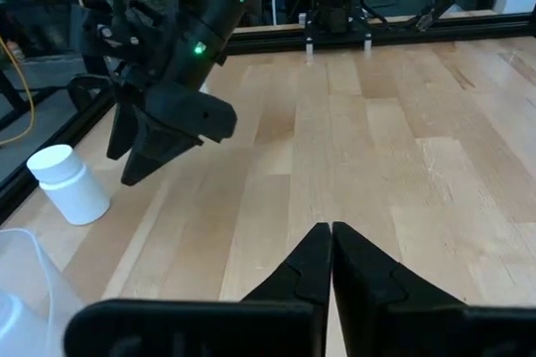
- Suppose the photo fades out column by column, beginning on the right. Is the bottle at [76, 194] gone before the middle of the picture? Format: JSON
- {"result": "no"}
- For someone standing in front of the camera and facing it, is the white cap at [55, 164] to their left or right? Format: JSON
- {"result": "right"}
